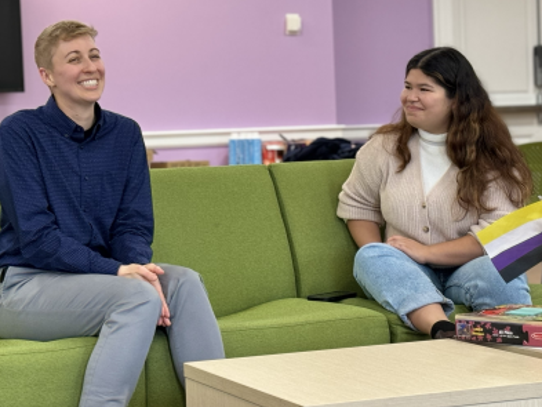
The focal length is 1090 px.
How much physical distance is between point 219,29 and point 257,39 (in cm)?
23

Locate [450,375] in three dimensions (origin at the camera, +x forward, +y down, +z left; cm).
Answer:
(173, 28, -29)

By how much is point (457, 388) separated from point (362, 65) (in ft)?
17.7

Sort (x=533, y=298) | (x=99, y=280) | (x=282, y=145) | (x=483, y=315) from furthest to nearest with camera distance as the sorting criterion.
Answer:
(x=282, y=145) → (x=533, y=298) → (x=99, y=280) → (x=483, y=315)

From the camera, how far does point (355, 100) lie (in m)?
6.86

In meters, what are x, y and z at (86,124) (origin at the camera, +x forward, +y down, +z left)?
(2.86, -0.21, 0.48)

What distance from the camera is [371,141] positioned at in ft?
10.8

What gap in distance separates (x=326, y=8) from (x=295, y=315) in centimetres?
391

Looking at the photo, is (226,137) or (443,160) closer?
(443,160)

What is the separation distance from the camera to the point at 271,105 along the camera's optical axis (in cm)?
638

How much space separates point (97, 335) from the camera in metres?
2.60

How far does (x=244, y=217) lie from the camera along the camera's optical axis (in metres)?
3.26

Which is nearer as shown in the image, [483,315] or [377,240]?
[483,315]

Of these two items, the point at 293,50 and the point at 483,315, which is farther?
the point at 293,50

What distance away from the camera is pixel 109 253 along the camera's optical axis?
289 cm

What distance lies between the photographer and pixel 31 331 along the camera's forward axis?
265cm

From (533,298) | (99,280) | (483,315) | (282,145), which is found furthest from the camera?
(282,145)

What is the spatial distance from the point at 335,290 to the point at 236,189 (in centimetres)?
43

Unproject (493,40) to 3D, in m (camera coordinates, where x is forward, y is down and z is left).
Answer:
(7.18, -1.08, -1.47)

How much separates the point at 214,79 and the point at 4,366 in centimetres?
397

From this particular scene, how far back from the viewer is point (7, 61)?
5.79m

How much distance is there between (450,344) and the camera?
2.12 metres

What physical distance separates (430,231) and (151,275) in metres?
0.89
